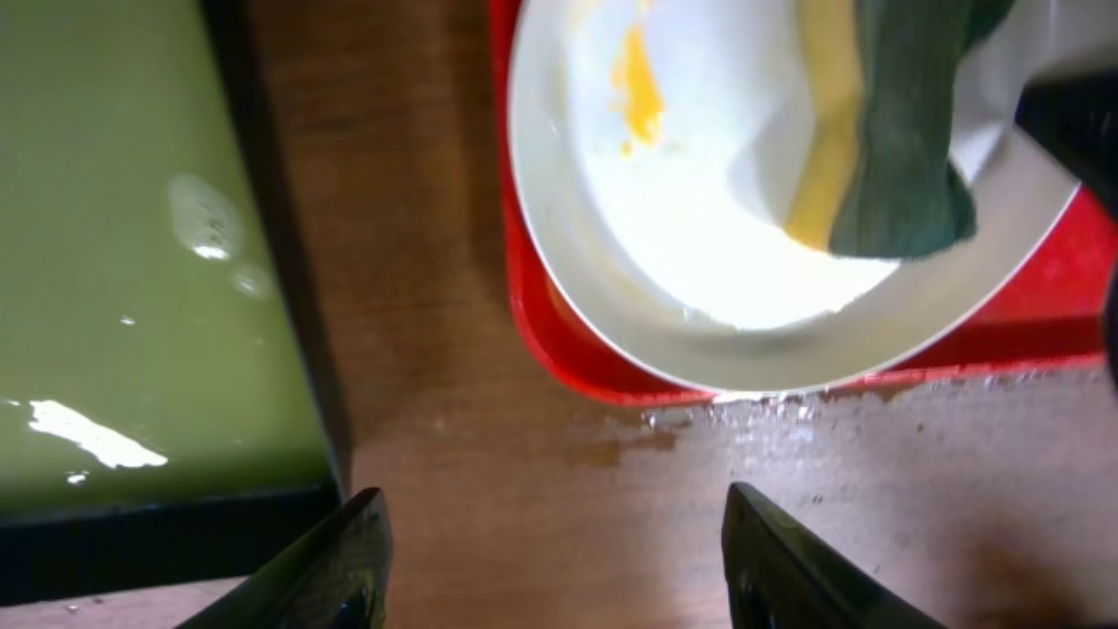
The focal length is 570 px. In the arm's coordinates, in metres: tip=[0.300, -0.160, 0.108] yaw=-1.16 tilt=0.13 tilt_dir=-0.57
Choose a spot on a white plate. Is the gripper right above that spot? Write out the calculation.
White plate: pixel (736, 311)
Where the gripper would land: (527, 305)
Error right in the image ≈ 0.078 m
Error up in the image ≈ -0.010 m
Image right, in the arm's axes = (cos(yaw), sin(yaw)) = (cos(-1.16), sin(-1.16)) = (0.399, -0.917)
Image up, in the arm's axes = (-sin(yaw), cos(yaw)) = (0.917, 0.399)
Move = error right × image right + error up × image up = 0.078 × (0.399, -0.917) + (-0.010) × (0.917, 0.399) = (0.022, -0.076) m
Target = tip + move = (0.300, -0.160) + (0.022, -0.076) = (0.322, -0.236) m
Length of the move = √(0.022² + (-0.076)²) = 0.079 m
Lined up (within 0.02 m)? 0.079 ≥ 0.02, so no
